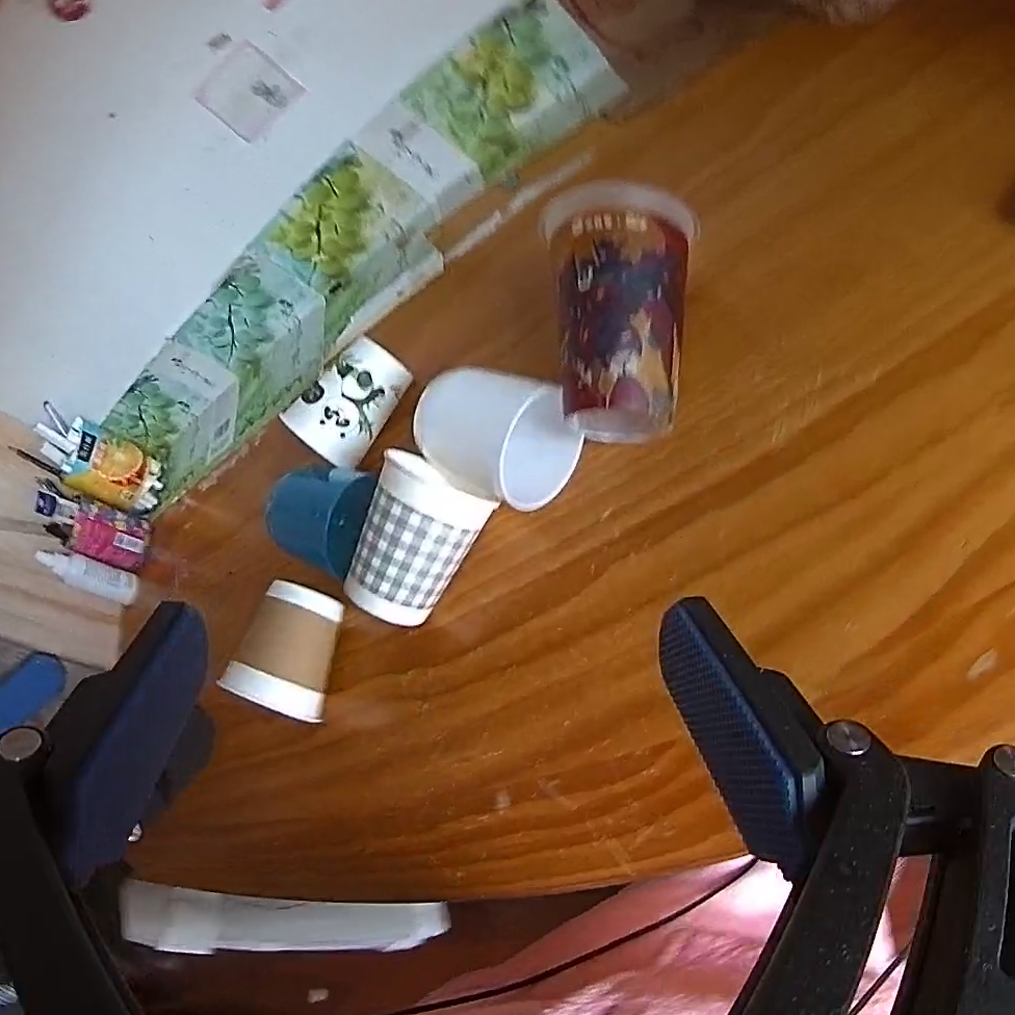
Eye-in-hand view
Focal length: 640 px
Lengthwise, the plain white cup at (492, 431) comes in at around 97 millimetres.
